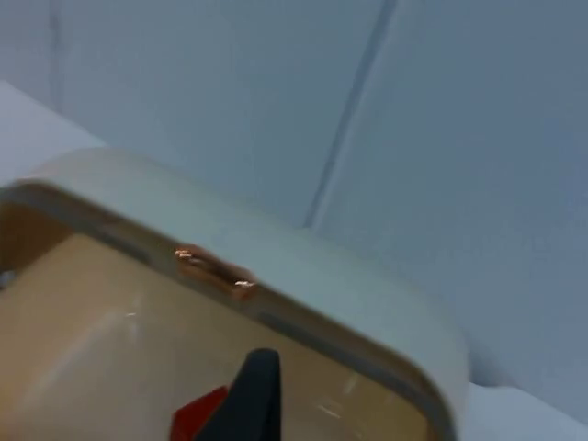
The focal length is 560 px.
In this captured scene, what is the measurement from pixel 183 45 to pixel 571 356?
506 millimetres

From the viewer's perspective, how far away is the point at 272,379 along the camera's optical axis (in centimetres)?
10.0

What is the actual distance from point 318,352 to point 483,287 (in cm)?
32.2

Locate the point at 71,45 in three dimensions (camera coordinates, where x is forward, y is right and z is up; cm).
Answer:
(69.4, -27.2, 23.5)

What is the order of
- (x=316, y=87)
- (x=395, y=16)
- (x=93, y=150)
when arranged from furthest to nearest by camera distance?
(x=93, y=150), (x=316, y=87), (x=395, y=16)

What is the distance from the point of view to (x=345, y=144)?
55.3 centimetres

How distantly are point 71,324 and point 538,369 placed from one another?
46.2 centimetres

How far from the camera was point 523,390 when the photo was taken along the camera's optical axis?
615 millimetres

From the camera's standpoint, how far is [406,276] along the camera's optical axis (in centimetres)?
60.6

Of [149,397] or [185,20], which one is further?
[185,20]

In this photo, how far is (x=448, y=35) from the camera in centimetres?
44.5

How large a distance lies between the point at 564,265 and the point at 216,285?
0.34 meters

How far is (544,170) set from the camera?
0.46 metres

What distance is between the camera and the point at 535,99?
17.17 inches

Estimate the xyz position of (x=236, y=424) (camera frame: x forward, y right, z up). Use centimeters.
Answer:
(8.4, -0.8, -2.8)

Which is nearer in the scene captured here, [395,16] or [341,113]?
[395,16]

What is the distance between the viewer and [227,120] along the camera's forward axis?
619 millimetres

